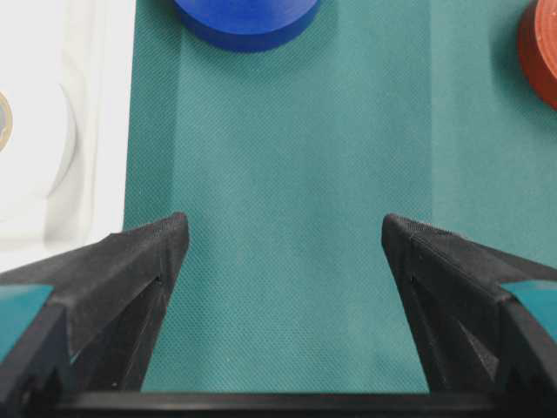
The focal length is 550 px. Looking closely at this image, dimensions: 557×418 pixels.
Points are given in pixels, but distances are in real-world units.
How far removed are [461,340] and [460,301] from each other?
23mm

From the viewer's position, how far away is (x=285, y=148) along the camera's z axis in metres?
0.24

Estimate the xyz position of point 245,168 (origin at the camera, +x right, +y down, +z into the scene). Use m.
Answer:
(-0.010, -0.016, 0.243)

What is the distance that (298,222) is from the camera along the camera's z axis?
239mm

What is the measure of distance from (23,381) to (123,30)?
0.515 feet

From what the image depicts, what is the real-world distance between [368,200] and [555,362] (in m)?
0.17

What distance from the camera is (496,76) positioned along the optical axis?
257mm

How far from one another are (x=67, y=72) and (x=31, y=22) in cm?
3.0

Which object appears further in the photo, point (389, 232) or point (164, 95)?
point (164, 95)

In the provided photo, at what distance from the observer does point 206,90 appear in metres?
0.25

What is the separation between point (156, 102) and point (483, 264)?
0.570ft

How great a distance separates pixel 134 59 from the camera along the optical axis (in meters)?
0.25

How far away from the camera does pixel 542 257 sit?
0.24m

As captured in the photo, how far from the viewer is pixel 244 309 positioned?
23.1 cm

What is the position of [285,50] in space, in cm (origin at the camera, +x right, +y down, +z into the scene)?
(0.7, -7.1, 25.4)

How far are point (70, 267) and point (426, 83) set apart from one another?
19.4 cm

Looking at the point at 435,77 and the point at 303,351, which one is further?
the point at 435,77

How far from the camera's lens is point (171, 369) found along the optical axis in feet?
0.74

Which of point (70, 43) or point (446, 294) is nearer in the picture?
point (446, 294)

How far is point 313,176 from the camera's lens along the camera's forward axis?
9.60 inches

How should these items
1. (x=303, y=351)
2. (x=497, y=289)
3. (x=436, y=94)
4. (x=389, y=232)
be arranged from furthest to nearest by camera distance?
1. (x=436, y=94)
2. (x=303, y=351)
3. (x=389, y=232)
4. (x=497, y=289)

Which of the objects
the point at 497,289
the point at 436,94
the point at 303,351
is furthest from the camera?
the point at 436,94

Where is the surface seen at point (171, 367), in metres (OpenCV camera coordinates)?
(-0.040, 0.066, 0.225)
